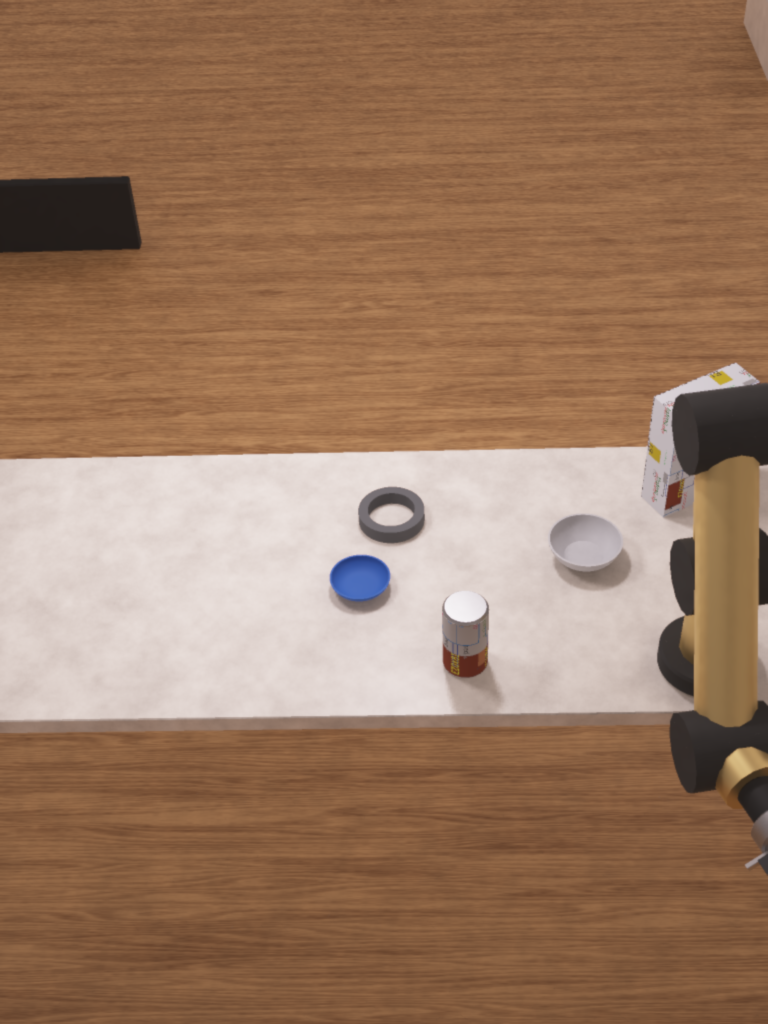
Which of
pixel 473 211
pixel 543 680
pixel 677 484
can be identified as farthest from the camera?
pixel 473 211

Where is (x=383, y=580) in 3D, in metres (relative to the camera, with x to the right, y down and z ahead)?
(-0.001, 0.106, 2.079)

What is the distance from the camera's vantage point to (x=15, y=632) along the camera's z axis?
2.043 m

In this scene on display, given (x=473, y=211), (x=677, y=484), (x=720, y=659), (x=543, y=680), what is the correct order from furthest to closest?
(x=473, y=211) → (x=677, y=484) → (x=543, y=680) → (x=720, y=659)

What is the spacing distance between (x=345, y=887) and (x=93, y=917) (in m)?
0.449

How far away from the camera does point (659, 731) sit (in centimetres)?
262.8

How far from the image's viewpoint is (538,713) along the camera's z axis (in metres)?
1.897

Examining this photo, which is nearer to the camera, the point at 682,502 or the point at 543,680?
the point at 543,680

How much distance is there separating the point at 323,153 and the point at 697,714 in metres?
2.985

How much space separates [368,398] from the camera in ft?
11.148

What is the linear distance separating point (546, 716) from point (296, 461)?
666mm

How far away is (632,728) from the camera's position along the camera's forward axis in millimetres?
2635

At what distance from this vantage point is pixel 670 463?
2.088 m

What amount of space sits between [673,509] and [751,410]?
50.5cm

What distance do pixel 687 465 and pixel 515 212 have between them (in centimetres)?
242.0

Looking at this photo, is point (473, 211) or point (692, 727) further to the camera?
point (473, 211)

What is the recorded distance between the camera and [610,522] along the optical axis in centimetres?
211.1

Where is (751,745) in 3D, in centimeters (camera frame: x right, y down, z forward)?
(46.2, 29.3, 169.2)

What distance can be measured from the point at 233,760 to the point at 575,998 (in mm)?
787

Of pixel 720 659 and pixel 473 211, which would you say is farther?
pixel 473 211

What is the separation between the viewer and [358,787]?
8.400 feet

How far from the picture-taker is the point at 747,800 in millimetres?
1668

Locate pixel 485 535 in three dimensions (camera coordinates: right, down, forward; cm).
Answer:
(16.2, 3.8, 215.4)
